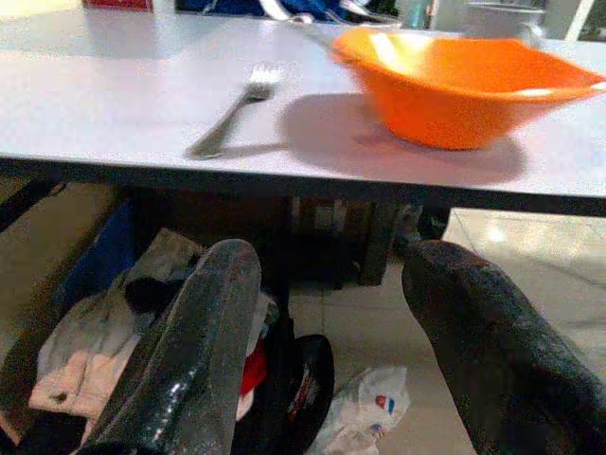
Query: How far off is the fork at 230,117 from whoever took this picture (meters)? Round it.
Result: About 0.29 m from the camera.
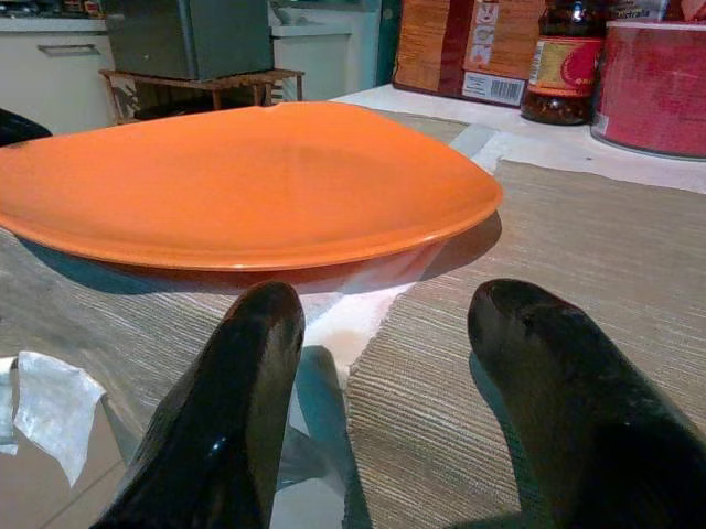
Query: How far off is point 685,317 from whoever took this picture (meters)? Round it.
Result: About 0.14 m from the camera.
